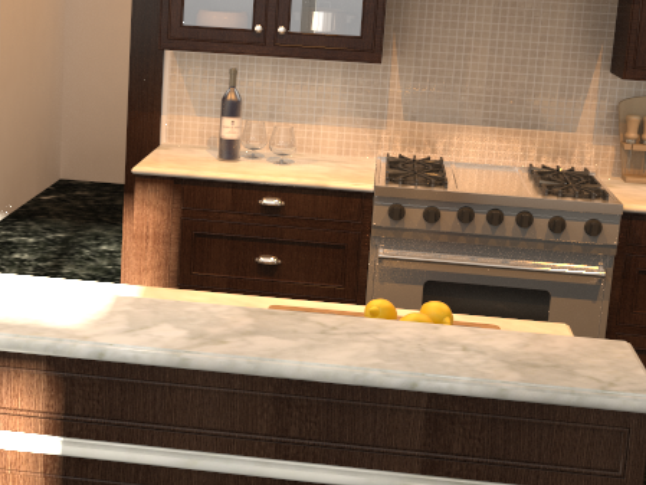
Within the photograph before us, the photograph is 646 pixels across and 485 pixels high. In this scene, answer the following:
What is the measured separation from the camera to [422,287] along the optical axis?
493cm

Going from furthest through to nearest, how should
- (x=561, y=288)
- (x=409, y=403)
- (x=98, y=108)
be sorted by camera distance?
(x=98, y=108)
(x=561, y=288)
(x=409, y=403)

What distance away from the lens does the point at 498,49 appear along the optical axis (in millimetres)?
5321

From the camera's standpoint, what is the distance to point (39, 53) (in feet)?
27.3

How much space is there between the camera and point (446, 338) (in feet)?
7.82

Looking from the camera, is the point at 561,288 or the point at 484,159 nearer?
the point at 561,288

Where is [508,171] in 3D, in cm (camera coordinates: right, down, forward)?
(76, -29, 533)

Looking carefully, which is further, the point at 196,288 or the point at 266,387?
the point at 196,288

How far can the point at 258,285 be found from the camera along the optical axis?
4.98 meters

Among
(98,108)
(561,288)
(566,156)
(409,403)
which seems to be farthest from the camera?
(98,108)

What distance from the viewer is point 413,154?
544 centimetres

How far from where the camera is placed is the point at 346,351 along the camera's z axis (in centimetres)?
226

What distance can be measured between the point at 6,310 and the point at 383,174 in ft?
9.43

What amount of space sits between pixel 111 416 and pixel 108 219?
586 centimetres

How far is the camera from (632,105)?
17.3 ft

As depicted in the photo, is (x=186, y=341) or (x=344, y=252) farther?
(x=344, y=252)

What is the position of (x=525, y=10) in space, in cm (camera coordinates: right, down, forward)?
(83, -95, 528)

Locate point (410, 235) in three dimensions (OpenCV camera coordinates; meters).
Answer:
(0.33, -0.03, 4.86)

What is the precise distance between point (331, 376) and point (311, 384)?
0.05 meters

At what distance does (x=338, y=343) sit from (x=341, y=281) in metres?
2.66

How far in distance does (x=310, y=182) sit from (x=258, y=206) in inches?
8.9

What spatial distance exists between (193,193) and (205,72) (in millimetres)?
732

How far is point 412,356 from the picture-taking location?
89.3 inches
